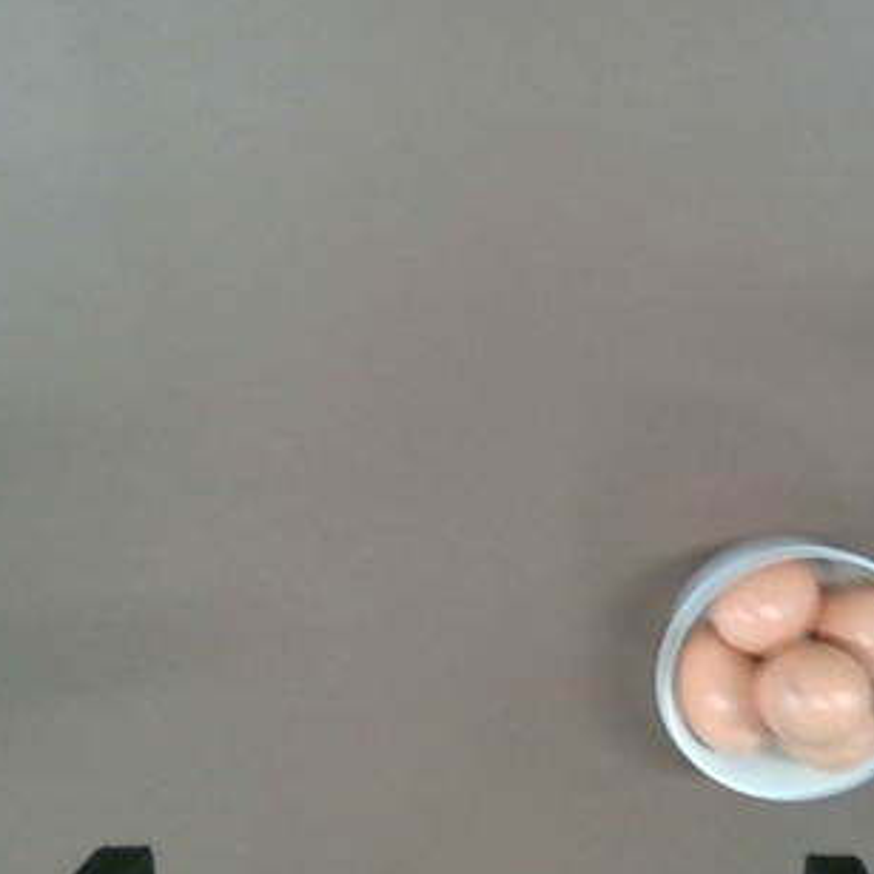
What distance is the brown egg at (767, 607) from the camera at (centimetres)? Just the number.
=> 45.9
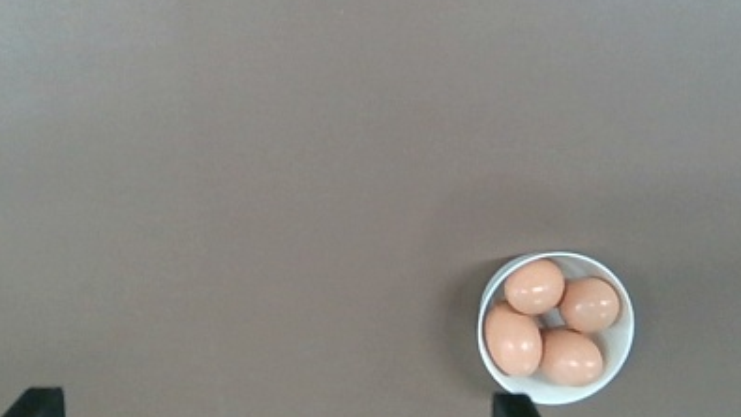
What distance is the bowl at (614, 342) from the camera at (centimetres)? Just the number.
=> 55.7
